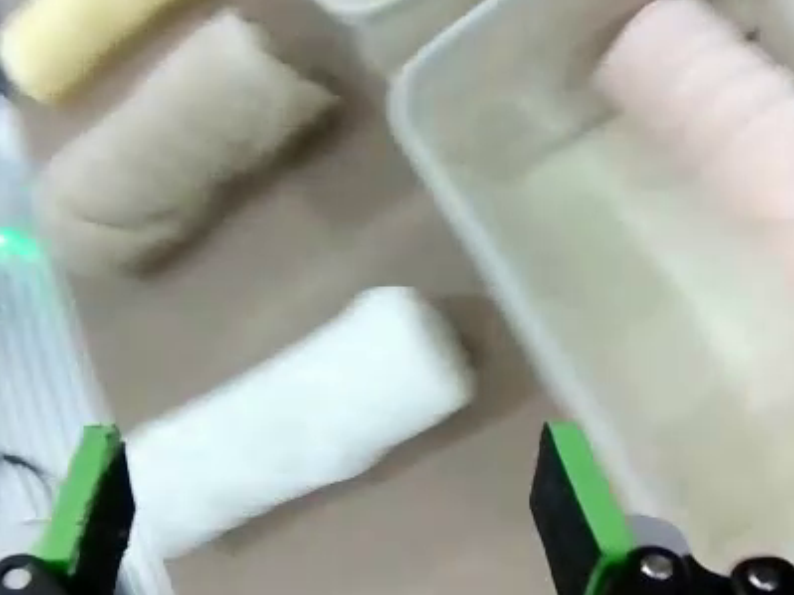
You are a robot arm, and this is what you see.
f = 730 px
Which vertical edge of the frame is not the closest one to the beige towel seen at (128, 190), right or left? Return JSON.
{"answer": "right"}

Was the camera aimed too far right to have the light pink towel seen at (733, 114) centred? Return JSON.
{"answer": "no"}

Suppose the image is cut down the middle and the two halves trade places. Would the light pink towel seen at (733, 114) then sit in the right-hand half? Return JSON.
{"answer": "no"}

